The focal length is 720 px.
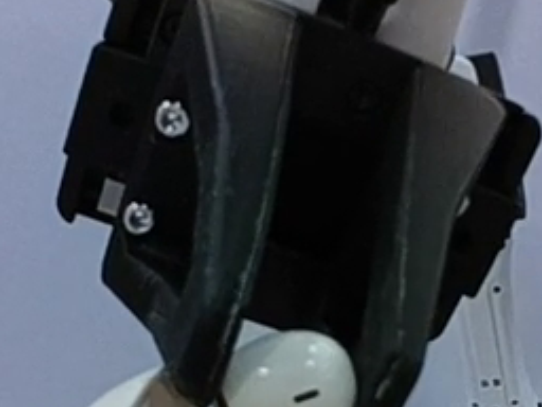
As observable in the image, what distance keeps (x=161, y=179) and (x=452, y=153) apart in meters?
0.056

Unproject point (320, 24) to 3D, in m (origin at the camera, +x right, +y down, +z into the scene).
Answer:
(0.010, -0.035, 0.140)

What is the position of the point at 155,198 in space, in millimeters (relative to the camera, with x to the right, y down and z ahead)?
(-23, -1, 140)

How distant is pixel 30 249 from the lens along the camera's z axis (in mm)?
850

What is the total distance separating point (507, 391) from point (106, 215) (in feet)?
1.608

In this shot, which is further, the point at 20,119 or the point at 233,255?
the point at 20,119

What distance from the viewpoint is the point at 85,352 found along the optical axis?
0.867 meters

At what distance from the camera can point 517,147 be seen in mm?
161

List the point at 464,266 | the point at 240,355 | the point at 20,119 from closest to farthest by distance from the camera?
the point at 240,355, the point at 464,266, the point at 20,119

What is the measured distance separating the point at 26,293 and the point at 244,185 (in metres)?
0.829

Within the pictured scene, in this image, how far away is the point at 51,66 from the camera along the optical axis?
2.647 feet

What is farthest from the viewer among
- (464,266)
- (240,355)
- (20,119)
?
(20,119)

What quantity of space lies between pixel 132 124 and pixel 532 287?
0.745 m

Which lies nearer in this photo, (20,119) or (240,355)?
(240,355)

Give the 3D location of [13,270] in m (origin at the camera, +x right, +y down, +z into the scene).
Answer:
(-0.321, 0.078, 0.857)

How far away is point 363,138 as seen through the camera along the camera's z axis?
14.7cm

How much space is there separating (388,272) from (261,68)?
0.135 ft

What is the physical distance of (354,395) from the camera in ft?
0.291

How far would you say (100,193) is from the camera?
16.5 centimetres

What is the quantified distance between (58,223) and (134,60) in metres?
0.726

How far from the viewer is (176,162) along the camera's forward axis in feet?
0.454

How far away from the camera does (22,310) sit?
0.866 m
